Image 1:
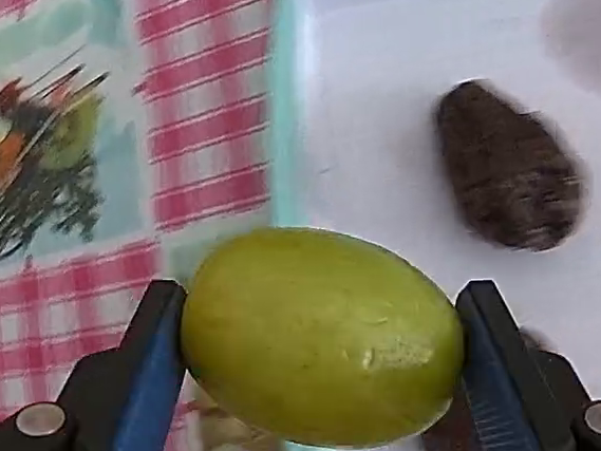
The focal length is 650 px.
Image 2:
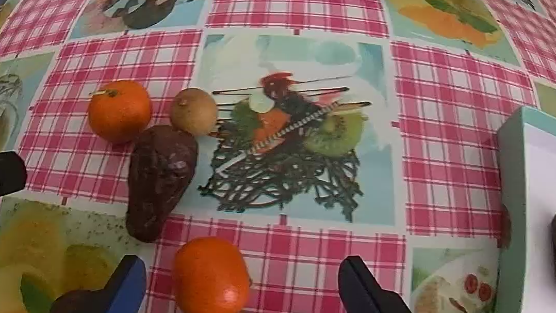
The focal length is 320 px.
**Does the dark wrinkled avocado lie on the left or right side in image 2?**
Left.

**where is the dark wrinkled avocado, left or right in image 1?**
Right.

